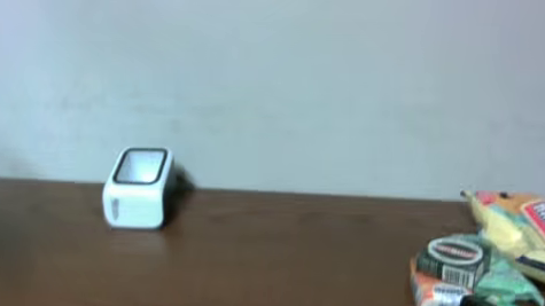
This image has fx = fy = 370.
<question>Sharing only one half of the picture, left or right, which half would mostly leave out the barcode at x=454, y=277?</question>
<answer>left</answer>
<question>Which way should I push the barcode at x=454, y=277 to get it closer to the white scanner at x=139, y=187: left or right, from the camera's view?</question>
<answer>left</answer>
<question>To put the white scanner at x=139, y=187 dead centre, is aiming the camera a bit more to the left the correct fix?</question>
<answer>yes</answer>
